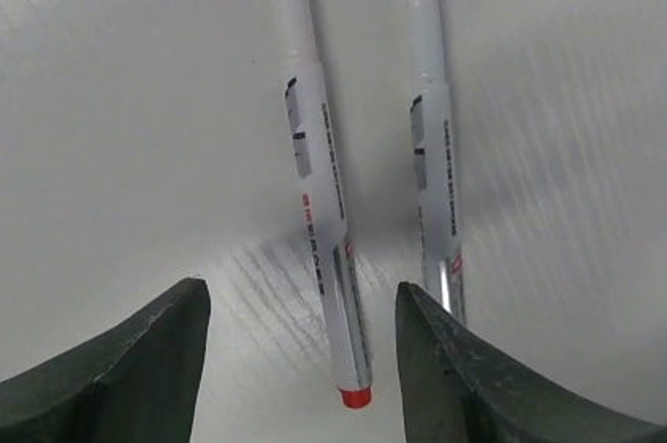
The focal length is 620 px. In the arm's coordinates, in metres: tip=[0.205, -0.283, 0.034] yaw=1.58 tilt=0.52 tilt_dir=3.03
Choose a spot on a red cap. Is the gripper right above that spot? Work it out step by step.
Red cap: pixel (357, 397)
Going straight down, the gripper lands at: (326, 264)
Gap right in the image ≈ 0.009 m
Gap up in the image ≈ -0.042 m
Image right, in the arm's axes = (cos(yaw), sin(yaw)) = (cos(1.58), sin(1.58)) = (-0.009, 1.000)
Image up, in the arm's axes = (-sin(yaw), cos(yaw)) = (-1.000, -0.009)
Move = gap right × image right + gap up × image up = 0.009 × (-0.009, 1.000) + (-0.042) × (-1.000, -0.009) = (0.042, 0.009) m
Goal = tip + move = (0.205, -0.283) + (0.042, 0.009) = (0.247, -0.274) m
Length of the move = √(0.042² + 0.009²) = 0.043 m
Lined up (within 0.02 m)? 0.043 ≥ 0.02, so no
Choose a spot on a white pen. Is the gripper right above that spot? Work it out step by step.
White pen: pixel (325, 219)
Going straight down, the gripper lands at: (326, 264)
Gap right in the image ≈ -0.001 m
Gap up in the image ≈ 0.014 m
Image right, in the arm's axes = (cos(yaw), sin(yaw)) = (cos(1.58), sin(1.58)) = (-0.009, 1.000)
Image up, in the arm's axes = (-sin(yaw), cos(yaw)) = (-1.000, -0.009)
Move = gap right × image right + gap up × image up = -0.001 × (-0.009, 1.000) + 0.014 × (-1.000, -0.009) = (-0.014, -0.001) m
Goal = tip + move = (0.205, -0.283) + (-0.014, -0.001) = (0.191, -0.284) m
Length of the move = √((-0.014)² + (-0.001)²) = 0.014 m
Lined up (within 0.02 m)? 0.014 < 0.02, so yes
